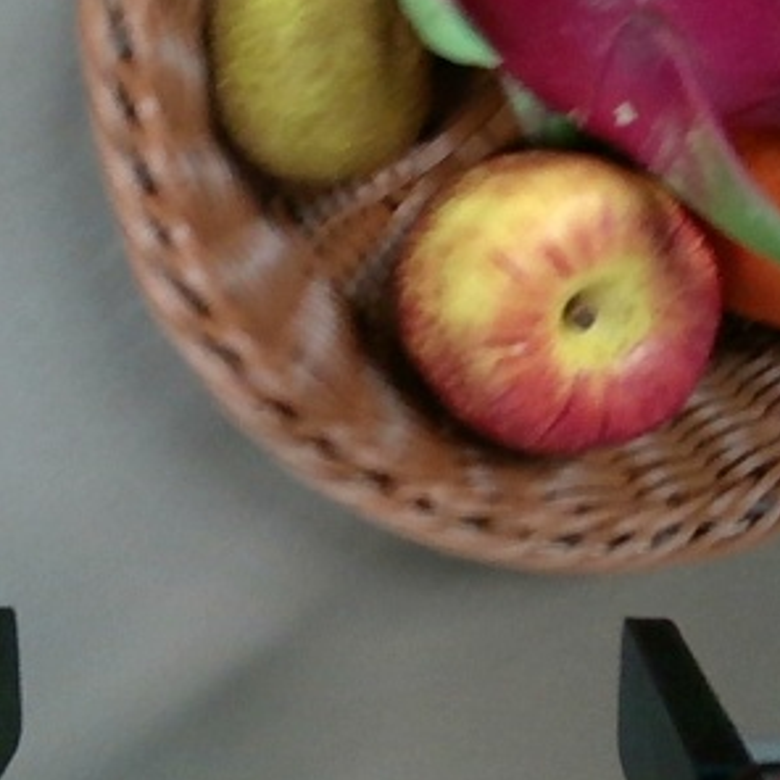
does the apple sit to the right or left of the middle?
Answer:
right
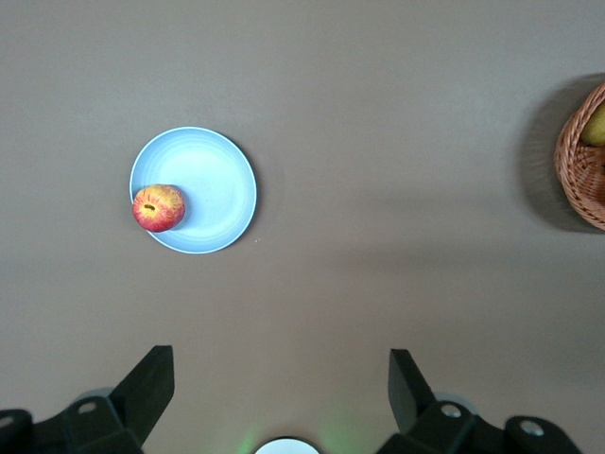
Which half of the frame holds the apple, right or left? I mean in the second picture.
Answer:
left
